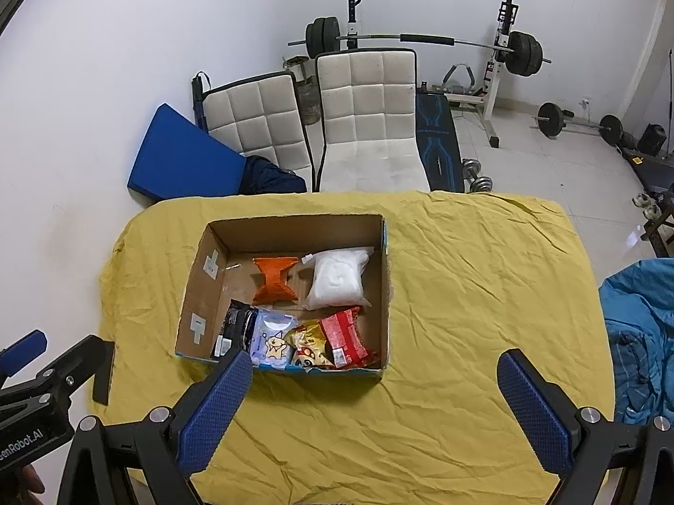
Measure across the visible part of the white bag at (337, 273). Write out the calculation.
Physical span ≈ 9.6 cm
Edge pixels: (336, 250), (340, 306)
Span in pixels = √((340 − 336)² + (306 − 250)²) = 56 px
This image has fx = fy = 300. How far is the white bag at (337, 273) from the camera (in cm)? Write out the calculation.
Distance = focal length × physical span ÷ span in pixels = 300 × 9.6 ÷ 56 = 51.4 cm
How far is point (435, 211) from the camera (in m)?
0.617
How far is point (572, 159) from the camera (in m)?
1.815
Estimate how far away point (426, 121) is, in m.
1.661
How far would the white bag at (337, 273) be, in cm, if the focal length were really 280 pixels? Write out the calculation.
Distance = focal length × physical span ÷ span in pixels = 280 × 9.6 ÷ 56 = 48.0 cm
